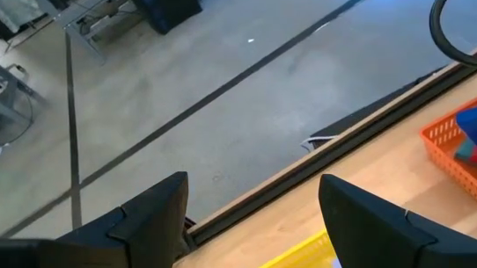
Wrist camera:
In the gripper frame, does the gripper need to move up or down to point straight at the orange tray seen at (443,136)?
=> Down
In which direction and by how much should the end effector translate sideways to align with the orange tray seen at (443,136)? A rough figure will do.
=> 28 centimeters right
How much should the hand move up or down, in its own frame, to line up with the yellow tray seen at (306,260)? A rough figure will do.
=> 21 centimeters down
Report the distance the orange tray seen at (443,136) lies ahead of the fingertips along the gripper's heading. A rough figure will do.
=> 26 centimeters
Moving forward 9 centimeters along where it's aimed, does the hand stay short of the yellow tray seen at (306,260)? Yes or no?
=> Yes
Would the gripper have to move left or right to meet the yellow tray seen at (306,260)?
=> Right
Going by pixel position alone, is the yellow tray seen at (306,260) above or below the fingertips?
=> Below
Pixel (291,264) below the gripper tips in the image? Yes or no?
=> Yes
